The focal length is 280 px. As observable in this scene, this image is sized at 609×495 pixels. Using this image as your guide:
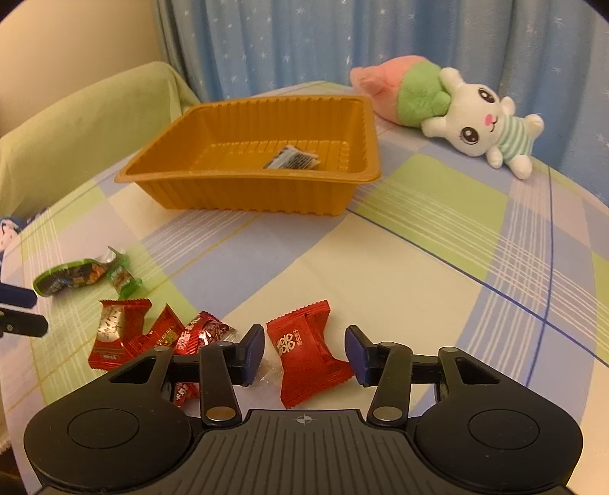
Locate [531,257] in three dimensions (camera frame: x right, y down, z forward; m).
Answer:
(0.243, -0.007, 0.232)

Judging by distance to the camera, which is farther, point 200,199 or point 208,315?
point 200,199

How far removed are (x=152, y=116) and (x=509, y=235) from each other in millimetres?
1396

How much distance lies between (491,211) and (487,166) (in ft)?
0.403

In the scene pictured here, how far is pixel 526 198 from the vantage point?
302mm

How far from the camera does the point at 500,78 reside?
386mm

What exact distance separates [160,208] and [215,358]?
11.34 inches

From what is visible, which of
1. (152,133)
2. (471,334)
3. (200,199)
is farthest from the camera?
(152,133)

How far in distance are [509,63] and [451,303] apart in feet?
1.790

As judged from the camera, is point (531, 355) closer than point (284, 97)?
Yes

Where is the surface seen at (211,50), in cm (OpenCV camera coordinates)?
(-42.0, -97.4, 98.1)

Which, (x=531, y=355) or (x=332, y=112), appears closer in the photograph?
(x=531, y=355)

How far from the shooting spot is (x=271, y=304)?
0.220 meters

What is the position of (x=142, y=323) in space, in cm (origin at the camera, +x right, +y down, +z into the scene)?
(-13.3, 4.9, 20.5)

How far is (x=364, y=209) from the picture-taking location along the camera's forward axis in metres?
0.289

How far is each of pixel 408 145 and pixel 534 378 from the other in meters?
0.357

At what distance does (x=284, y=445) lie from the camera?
48 mm

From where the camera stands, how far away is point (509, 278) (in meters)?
0.219

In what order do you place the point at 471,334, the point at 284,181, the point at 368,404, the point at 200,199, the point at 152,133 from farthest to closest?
1. the point at 152,133
2. the point at 200,199
3. the point at 284,181
4. the point at 471,334
5. the point at 368,404

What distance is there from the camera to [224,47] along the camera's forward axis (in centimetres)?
88.7

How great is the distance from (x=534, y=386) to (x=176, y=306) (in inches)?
11.80

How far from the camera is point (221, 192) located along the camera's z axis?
0.872 ft

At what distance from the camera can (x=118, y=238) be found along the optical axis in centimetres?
28.3
